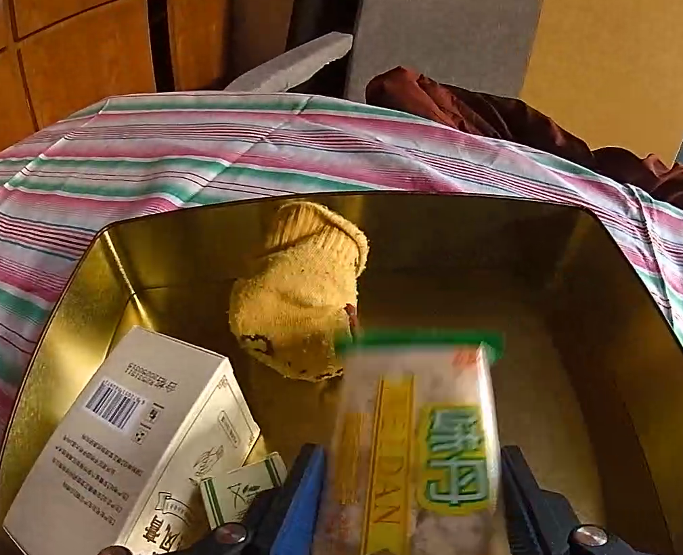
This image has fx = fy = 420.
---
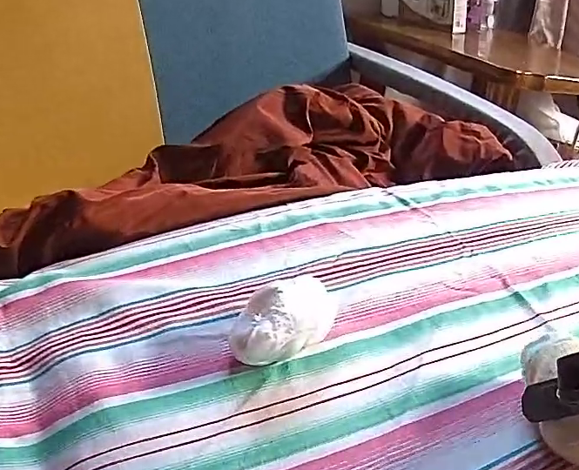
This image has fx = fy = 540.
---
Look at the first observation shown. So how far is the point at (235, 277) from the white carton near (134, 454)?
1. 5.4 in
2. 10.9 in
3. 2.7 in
1
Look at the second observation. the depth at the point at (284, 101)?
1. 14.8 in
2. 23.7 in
2
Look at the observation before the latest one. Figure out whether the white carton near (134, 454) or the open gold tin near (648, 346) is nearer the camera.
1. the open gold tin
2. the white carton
2
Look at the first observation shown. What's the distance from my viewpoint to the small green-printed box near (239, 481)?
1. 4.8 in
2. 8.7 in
1
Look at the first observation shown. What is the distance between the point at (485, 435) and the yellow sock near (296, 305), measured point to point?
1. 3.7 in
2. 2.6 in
1
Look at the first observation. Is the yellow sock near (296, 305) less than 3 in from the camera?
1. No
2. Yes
1
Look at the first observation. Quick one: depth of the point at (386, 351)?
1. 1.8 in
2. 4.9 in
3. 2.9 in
2
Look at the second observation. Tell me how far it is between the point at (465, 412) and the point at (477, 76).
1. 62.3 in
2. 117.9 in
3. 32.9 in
3
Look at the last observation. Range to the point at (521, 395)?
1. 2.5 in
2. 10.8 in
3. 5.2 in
2
